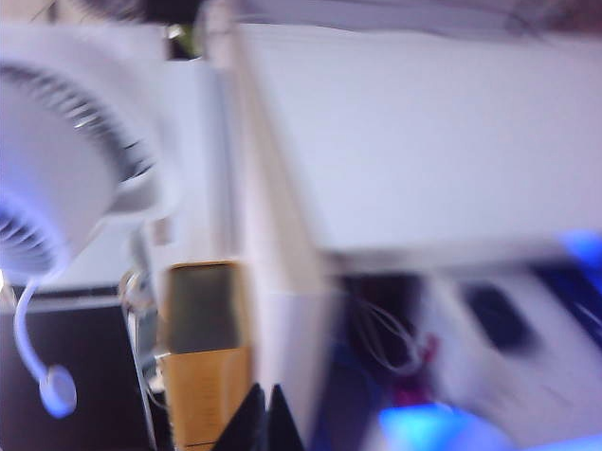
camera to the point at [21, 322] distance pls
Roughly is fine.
614 mm.
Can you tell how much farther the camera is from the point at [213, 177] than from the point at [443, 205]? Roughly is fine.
134 mm.
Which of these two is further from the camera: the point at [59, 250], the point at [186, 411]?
The point at [59, 250].
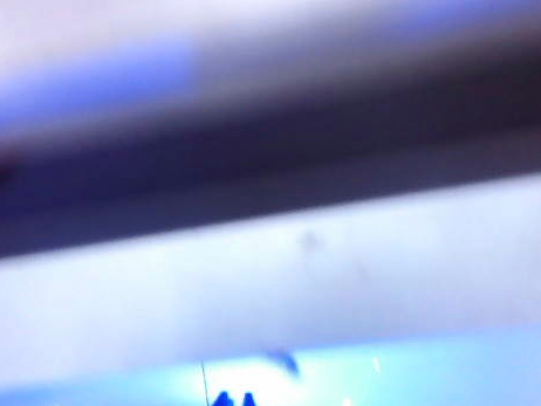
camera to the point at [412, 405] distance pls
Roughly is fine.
209 mm.
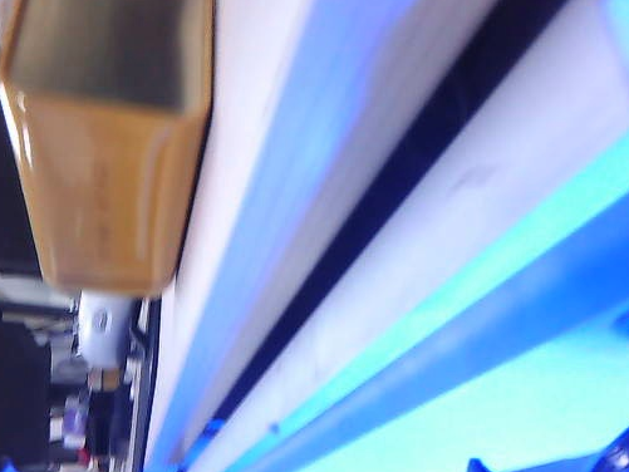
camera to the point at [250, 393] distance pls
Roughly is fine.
236 mm.
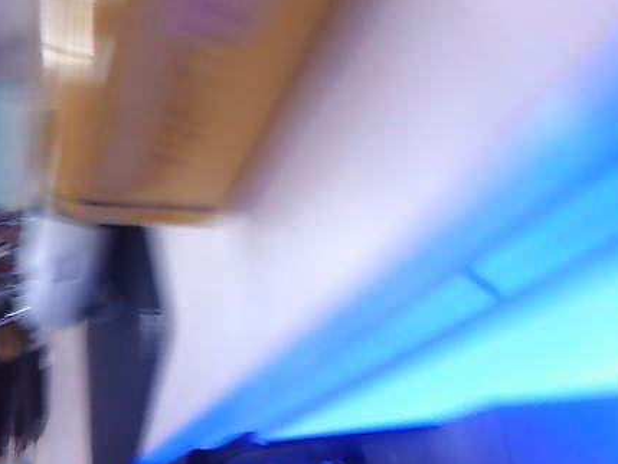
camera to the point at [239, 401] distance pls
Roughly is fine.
237 mm.
